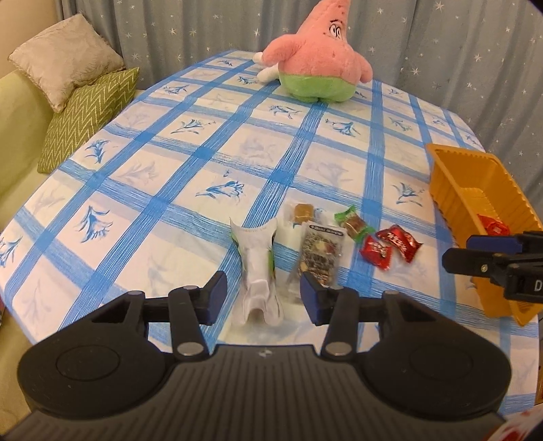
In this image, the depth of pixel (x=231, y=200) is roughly 293 mm.
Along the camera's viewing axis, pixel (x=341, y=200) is 307 mm out.
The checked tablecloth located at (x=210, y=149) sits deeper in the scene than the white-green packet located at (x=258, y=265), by 131 mm.
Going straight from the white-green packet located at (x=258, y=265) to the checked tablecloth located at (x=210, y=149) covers 203 mm.
